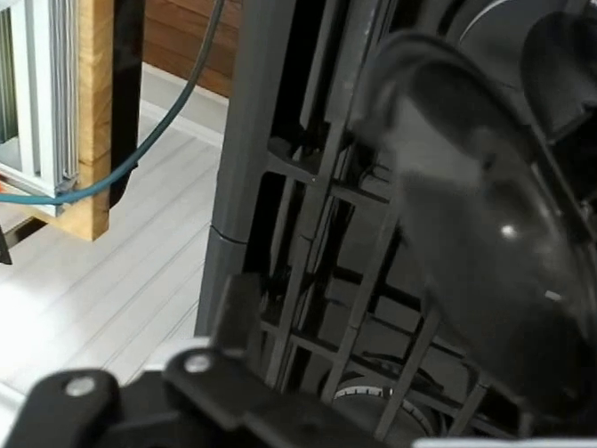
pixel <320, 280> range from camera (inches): 20
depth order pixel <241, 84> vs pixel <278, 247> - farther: pixel <278, 247>
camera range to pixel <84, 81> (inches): 23
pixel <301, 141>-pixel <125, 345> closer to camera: pixel <301, 141>
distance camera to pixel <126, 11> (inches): 23
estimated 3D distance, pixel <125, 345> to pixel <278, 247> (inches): 21
